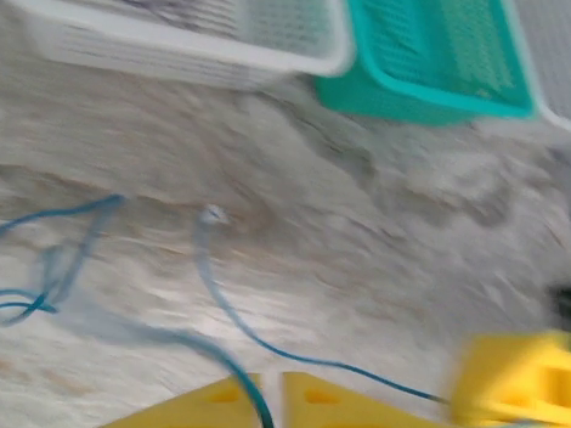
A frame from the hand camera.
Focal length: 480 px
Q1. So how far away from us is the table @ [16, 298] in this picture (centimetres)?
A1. Approximately 30.0 cm.

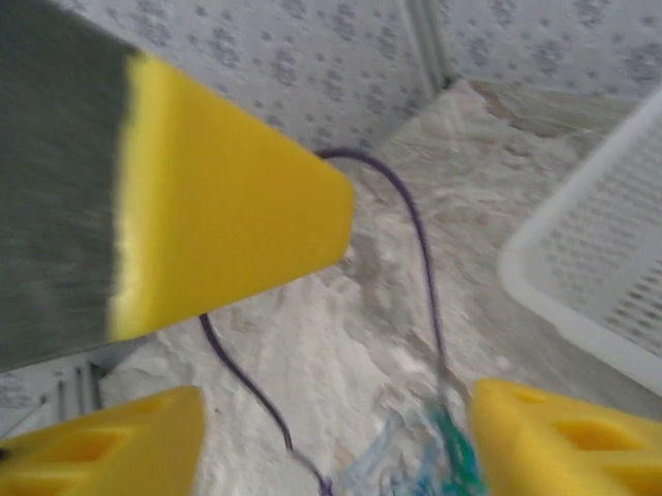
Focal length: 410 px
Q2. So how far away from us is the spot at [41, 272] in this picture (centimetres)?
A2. Approximately 4.6 cm.

